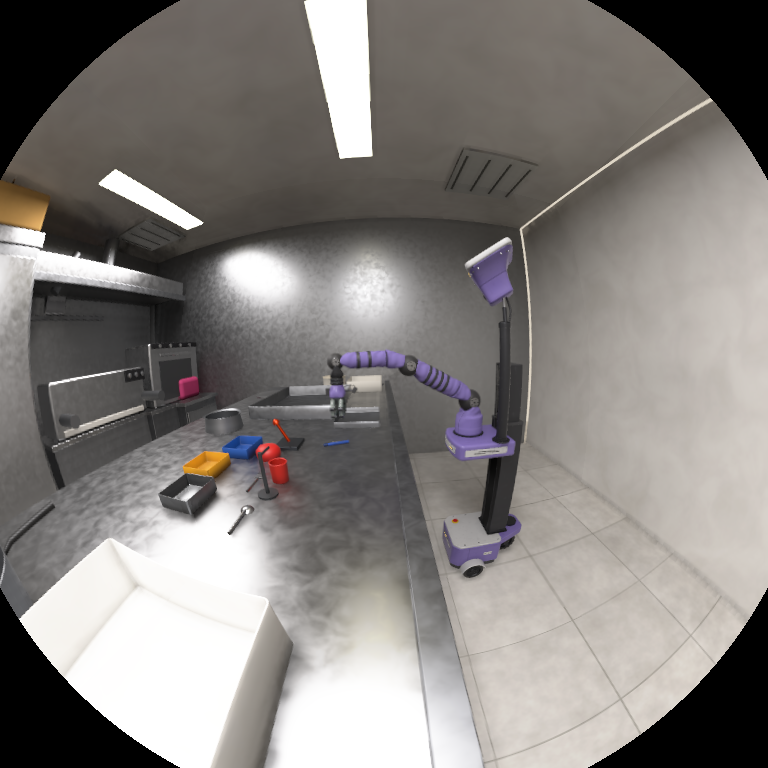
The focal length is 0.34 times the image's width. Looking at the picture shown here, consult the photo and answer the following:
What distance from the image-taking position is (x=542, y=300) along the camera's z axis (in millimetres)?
2706

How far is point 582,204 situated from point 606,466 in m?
2.506

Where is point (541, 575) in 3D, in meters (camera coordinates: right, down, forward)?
(0.974, 1.184, 1.105)

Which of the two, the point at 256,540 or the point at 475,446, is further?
the point at 475,446

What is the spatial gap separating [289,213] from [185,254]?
1882 millimetres

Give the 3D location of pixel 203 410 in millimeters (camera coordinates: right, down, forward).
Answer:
(-2246, 330, 2715)

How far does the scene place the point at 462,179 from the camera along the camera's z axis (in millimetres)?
1842

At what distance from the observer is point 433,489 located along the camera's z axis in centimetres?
234.9

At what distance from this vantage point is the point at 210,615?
25.2 centimetres

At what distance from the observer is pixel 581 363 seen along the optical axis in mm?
2111

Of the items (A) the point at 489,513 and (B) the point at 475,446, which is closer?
(B) the point at 475,446

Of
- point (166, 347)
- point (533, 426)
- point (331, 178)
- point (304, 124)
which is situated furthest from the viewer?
point (533, 426)

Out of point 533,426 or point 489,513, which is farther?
point 533,426

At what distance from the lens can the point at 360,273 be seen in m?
2.892

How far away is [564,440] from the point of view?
2397mm

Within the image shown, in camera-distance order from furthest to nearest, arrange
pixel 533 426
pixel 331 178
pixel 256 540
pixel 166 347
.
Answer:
pixel 533 426 > pixel 166 347 > pixel 331 178 > pixel 256 540

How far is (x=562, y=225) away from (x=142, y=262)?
5.547 m

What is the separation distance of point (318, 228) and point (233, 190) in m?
1.240

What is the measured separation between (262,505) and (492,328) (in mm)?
3082

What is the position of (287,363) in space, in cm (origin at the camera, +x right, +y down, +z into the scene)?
(-117.5, -25.0, 303.6)

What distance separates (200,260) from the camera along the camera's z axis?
2.789 metres

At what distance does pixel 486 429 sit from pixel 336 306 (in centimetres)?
227.9

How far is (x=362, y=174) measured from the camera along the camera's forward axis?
184.3 cm
